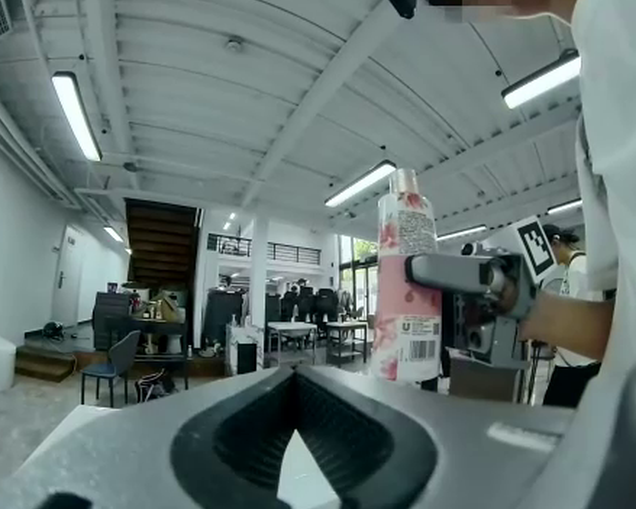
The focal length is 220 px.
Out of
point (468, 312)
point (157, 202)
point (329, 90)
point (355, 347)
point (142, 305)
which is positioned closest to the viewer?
point (468, 312)

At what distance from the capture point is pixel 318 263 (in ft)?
18.860

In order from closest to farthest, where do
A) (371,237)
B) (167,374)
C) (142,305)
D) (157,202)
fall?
(167,374)
(142,305)
(157,202)
(371,237)

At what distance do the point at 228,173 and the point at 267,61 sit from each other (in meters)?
1.438

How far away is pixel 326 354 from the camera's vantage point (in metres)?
4.039

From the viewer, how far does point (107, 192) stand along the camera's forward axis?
7.594ft

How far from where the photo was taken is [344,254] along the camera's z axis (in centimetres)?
579.4

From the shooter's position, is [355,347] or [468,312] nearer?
[468,312]

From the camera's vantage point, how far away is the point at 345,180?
318.0cm

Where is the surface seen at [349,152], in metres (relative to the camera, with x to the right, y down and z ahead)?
(0.404, -1.224, 2.539)

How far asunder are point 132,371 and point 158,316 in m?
0.845

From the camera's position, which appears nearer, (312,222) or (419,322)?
(419,322)

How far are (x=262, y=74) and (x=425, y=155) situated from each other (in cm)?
209.3

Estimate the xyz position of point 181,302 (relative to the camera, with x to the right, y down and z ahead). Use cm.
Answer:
(-254.4, 90.4, 355.9)

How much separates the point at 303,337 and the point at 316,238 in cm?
287.3

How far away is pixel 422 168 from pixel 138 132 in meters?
3.564

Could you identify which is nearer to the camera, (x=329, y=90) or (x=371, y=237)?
(x=329, y=90)

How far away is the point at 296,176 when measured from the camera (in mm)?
3020

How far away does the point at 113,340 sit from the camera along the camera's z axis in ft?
6.629

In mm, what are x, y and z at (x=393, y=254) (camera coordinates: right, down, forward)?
(69, 0, 200)

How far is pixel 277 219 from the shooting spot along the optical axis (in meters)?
3.881

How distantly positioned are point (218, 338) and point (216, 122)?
303.0cm

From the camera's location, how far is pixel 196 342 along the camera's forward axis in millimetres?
2895
